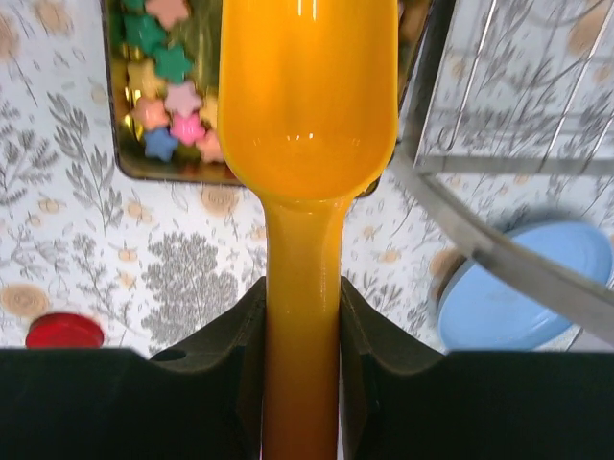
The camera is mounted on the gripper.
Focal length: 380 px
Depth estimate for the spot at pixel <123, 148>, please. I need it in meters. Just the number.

0.229

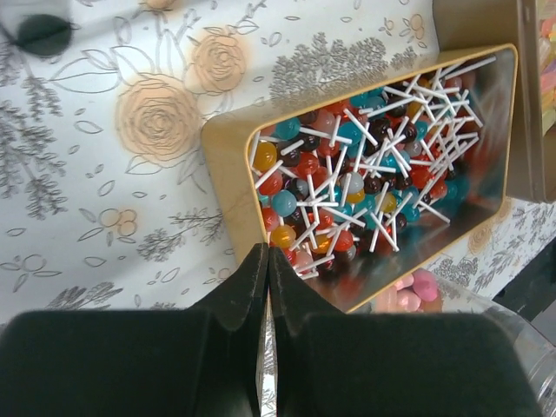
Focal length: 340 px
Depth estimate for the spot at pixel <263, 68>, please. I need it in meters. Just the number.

0.177

